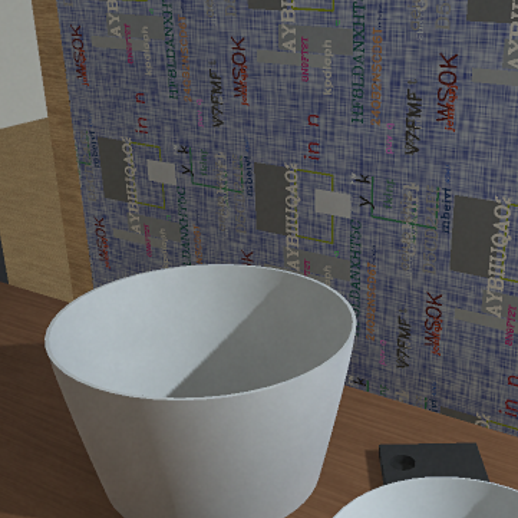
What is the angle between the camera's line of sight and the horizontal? 21°.
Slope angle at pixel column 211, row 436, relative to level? 79°.
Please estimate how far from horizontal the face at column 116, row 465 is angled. 78°.
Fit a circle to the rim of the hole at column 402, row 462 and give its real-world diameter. 2.1 centimetres.
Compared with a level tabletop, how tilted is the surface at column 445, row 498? 83°.
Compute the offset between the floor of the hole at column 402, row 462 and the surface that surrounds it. 0.8 centimetres.
